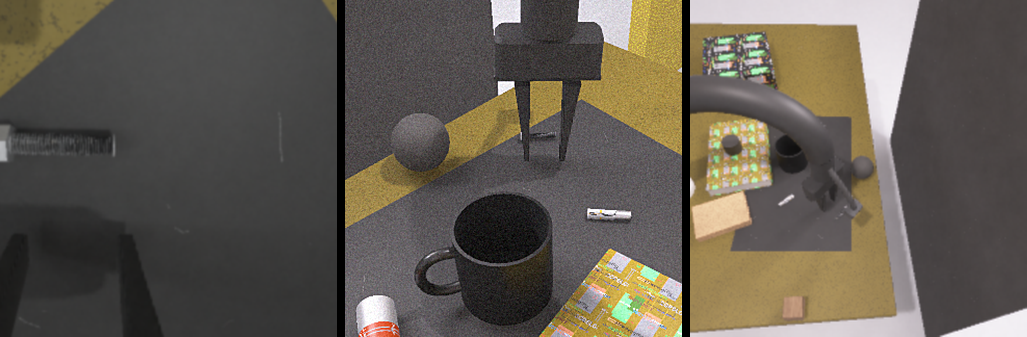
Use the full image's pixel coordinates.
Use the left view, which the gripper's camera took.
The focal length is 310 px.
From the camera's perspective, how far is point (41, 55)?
0.100 m

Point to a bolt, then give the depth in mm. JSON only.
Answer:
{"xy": [45, 144], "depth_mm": 106}

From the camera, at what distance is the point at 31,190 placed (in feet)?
0.406

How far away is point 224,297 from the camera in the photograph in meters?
0.162

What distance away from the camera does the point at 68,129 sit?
114mm

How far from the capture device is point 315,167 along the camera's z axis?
0.138 m
